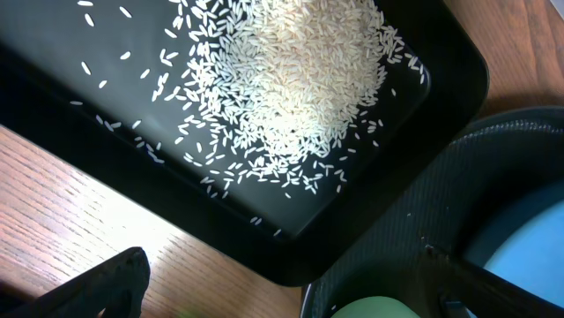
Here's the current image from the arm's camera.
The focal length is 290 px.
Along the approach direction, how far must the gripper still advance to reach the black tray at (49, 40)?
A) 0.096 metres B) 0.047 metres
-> A)
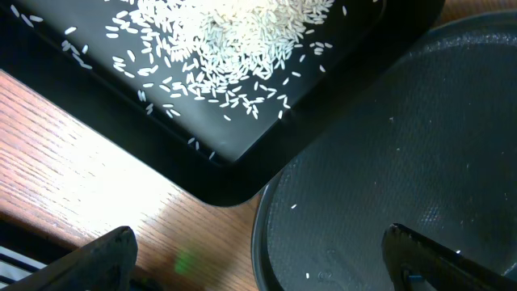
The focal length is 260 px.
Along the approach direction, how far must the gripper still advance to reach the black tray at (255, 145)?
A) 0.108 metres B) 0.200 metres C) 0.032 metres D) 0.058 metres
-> A)
